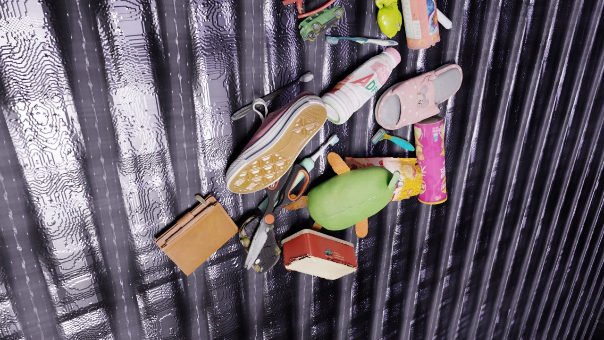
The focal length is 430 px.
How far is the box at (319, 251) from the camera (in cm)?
95.2
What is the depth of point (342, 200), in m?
0.879
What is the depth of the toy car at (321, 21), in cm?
78.1
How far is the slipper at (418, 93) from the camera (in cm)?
99.6
